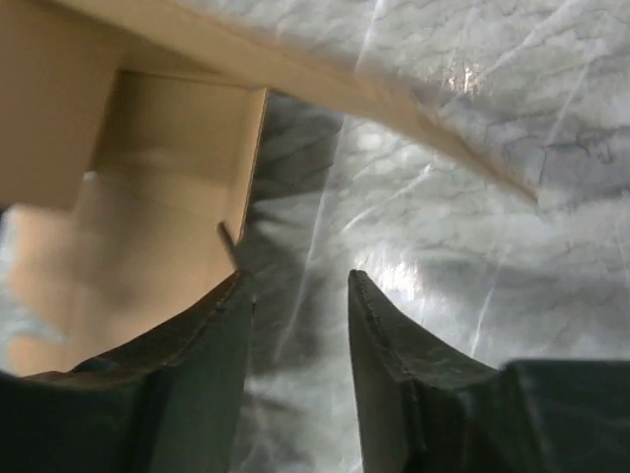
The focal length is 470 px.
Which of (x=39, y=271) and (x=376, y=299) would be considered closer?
(x=376, y=299)

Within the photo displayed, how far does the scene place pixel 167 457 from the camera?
6.9cm

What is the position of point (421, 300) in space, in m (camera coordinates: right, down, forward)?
(0.042, 0.025, 0.187)

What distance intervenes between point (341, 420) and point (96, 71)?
0.570 feet

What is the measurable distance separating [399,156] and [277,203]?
0.061 meters

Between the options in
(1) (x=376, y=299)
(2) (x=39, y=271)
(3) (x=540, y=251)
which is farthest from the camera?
(2) (x=39, y=271)

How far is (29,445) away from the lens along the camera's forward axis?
0.042 m

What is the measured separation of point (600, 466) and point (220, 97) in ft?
0.655

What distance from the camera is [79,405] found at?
0.045 m

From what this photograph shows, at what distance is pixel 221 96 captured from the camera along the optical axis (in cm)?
20.4

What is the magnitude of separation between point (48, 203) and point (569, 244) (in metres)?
0.168

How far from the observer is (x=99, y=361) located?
78 millimetres

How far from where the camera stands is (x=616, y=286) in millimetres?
153

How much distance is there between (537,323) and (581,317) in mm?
14

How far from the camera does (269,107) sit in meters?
0.206

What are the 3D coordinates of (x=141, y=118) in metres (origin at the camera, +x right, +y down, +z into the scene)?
(-0.086, -0.058, 0.230)

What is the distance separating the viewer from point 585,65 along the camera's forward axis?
0.478 ft

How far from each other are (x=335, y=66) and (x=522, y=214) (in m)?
0.091

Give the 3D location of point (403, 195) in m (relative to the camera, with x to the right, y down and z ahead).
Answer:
(0.034, -0.016, 0.183)

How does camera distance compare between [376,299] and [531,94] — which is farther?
[531,94]

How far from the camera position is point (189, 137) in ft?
0.712

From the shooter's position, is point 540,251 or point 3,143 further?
point 540,251

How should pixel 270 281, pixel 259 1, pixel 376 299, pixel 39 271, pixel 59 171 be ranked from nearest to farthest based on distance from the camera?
pixel 376 299, pixel 59 171, pixel 259 1, pixel 270 281, pixel 39 271
